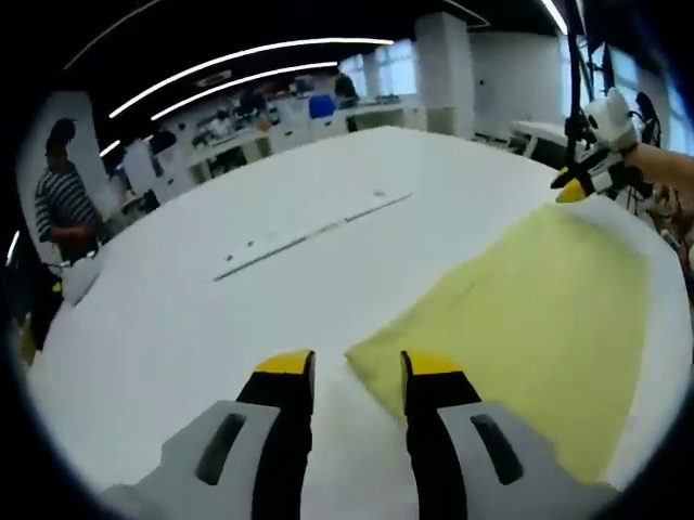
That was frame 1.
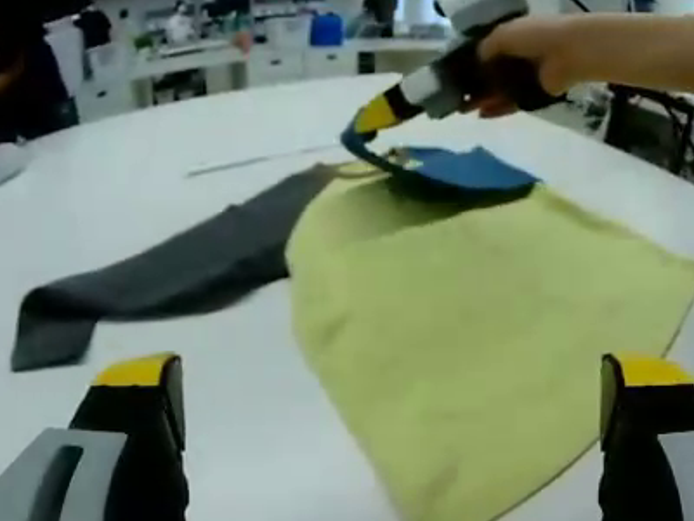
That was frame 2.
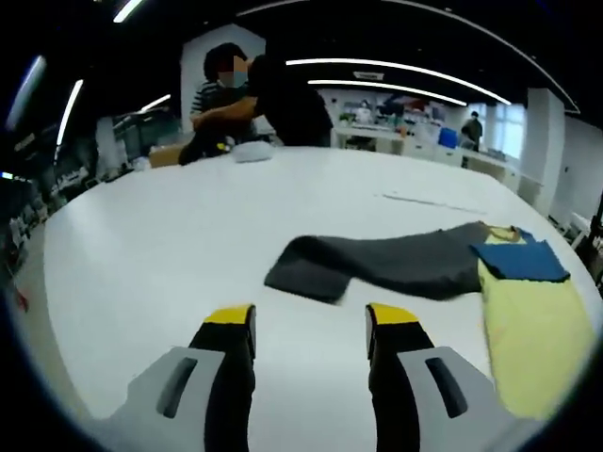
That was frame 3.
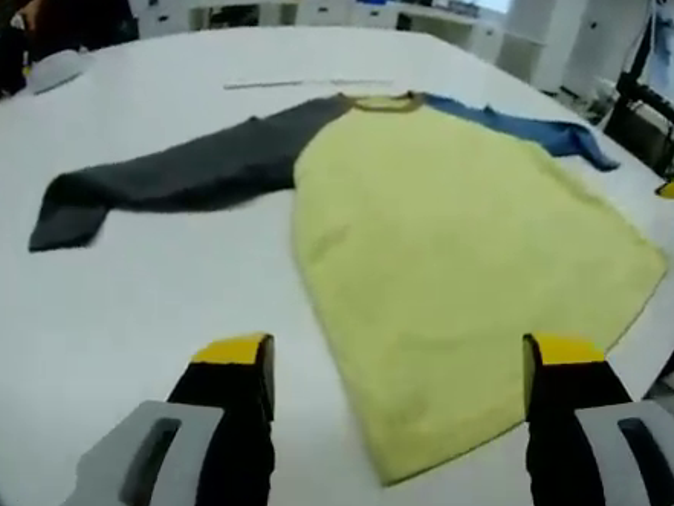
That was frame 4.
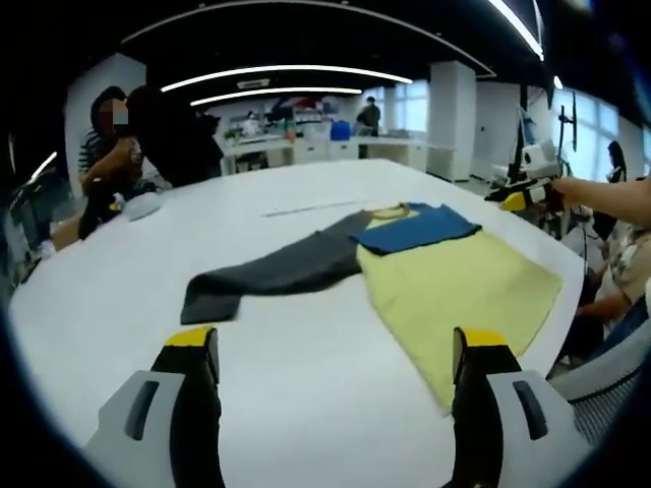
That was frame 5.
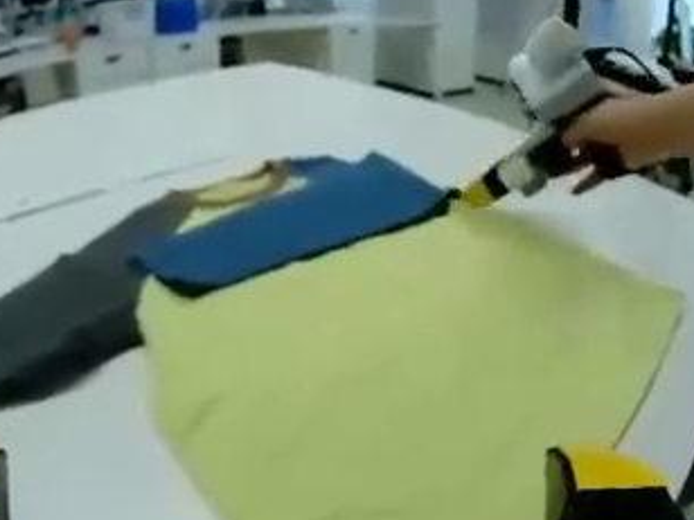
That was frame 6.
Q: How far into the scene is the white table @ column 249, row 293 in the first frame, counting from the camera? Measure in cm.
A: Around 21.2 cm.
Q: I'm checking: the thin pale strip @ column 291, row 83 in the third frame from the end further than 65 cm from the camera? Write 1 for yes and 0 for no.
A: 0
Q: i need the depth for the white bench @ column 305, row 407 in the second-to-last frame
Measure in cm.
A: It's roughly 15.8 cm from the lens.
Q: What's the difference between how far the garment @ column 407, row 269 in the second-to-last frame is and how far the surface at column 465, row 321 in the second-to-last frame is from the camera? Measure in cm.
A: Looks like 10.4 cm.
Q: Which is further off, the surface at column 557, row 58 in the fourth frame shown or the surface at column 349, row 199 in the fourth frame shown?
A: The surface at column 557, row 58 in the fourth frame shown sits farther back.
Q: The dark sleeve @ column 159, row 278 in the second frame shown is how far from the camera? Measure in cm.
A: Close to 30.5 cm.
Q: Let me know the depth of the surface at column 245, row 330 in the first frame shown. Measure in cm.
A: Somewhere near 17.6 cm.
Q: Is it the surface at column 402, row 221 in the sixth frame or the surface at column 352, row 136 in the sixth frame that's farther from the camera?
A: The surface at column 352, row 136 in the sixth frame is the more distant one.
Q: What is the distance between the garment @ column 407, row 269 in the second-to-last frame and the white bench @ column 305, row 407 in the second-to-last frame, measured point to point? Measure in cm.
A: Around 25.3 cm.
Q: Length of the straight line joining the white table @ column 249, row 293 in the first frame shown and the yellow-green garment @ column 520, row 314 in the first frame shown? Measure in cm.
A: Straight line: 25.3 cm.
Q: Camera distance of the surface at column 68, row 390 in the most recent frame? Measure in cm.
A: The camera is 24.9 cm from the surface at column 68, row 390 in the most recent frame.
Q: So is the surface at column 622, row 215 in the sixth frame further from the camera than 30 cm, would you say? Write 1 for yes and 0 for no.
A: 1
